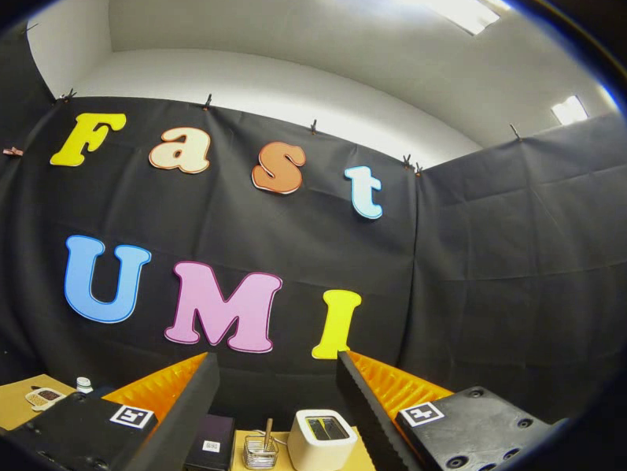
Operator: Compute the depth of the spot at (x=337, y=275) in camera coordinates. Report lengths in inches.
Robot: 38.6
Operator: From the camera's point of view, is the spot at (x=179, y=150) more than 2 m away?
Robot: no
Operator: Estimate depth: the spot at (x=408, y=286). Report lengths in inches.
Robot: 43.6
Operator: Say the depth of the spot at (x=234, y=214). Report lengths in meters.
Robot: 0.894
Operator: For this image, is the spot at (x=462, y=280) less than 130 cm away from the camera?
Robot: yes
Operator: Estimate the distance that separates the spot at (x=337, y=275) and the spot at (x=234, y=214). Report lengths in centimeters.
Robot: 46.9
